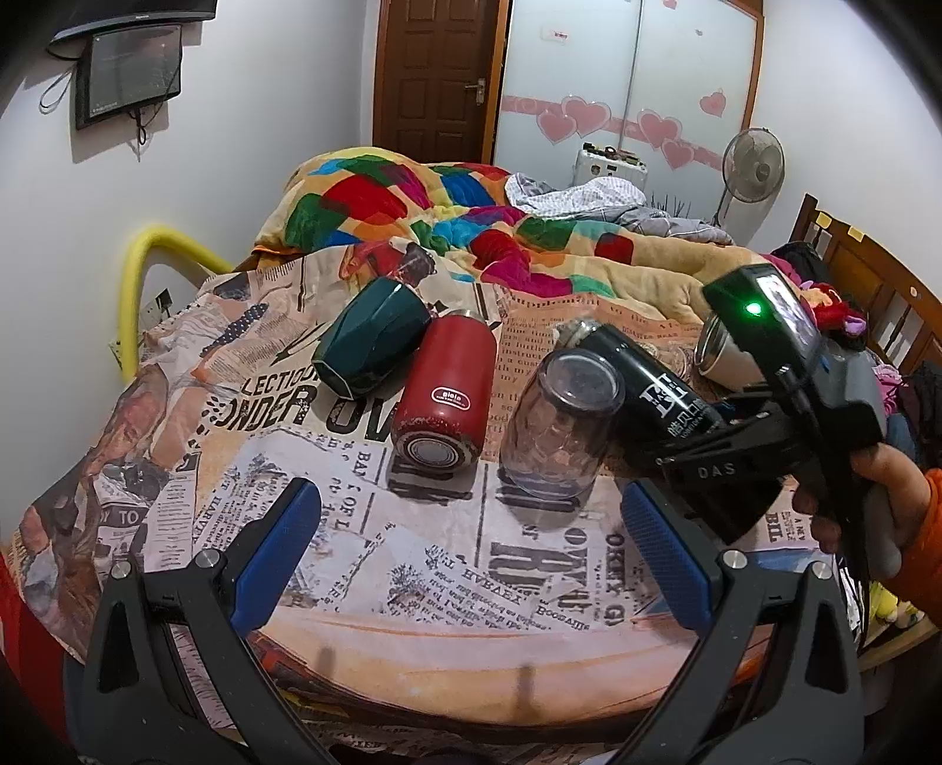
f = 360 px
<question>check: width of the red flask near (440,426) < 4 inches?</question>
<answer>Yes</answer>
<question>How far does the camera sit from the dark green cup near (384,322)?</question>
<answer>~10.4 inches</answer>
